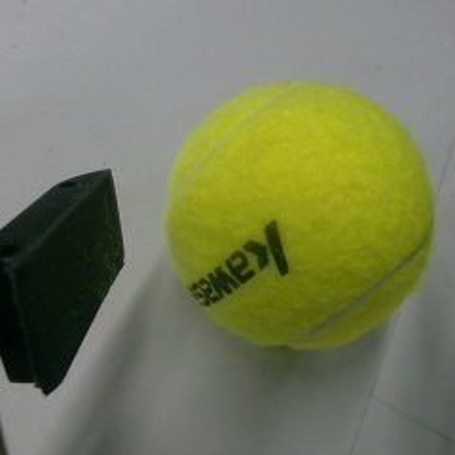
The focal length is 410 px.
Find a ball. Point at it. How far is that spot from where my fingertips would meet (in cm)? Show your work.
Where the fingertips would meet: pixel (283, 209), depth ≈ 10.8 cm
Ball: pixel (300, 215), depth ≈ 7.6 cm
Ahead = object depth - fingertip depth = 7.6 - 10.8 = -3.2 cm
Right of the fingertips ≈ 0.2 cm
Down from the fingertips ≈ 0.2 cm
Total distance = √(ahead² + right² + down²) = √((-3.2)² + 0.2² + 0.2²) = 3.2 cm
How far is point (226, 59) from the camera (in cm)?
17.5
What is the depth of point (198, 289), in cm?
9.2
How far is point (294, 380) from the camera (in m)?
0.121
